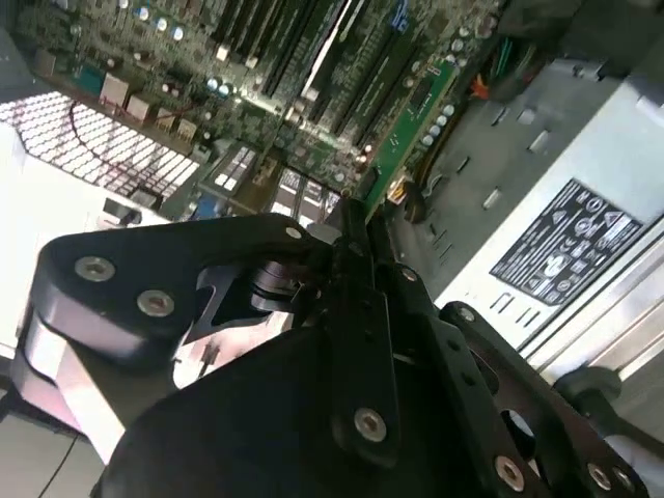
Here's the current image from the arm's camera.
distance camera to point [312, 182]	354 mm
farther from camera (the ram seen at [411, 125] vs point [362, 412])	The ram seen at [411, 125]
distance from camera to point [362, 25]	297 mm
